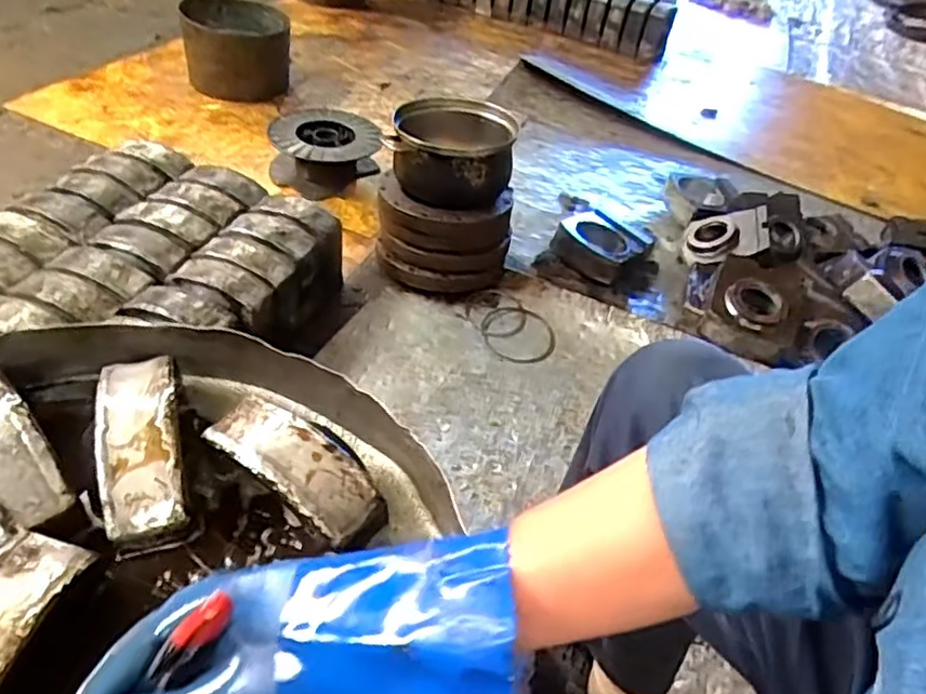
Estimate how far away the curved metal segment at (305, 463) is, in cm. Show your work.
Edge pixels: (235, 406), (379, 530)
Physical size ~ 15.8 cm
Size in the image = sqrt((379 - 235)**2 + (530 - 406)**2) = 190 px
Focal length ~ 680 px
Distance from the camera = focal length * physical size / size in the image = 680 * 15.8 / 190 = 56.5 cm
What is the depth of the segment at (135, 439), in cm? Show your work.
Edge pixels: (131, 363), (146, 544)
Physical size ~ 15.0 cm
Size in the image = sqrt((146 - 131)**2 + (544 - 363)**2) = 182 px
Distance from the camera = focal length * physical size / size in the image = 680 * 15.0 / 182 = 56.0 cm
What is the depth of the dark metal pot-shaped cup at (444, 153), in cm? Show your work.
Edge pixels: (384, 139), (517, 139)
Physical size ~ 24.0 cm
Size in the image = 517 - 384 = 133 px
Distance from the camera = focal length * physical size / size in the image = 680 * 24.0 / 133 = 122.7 cm
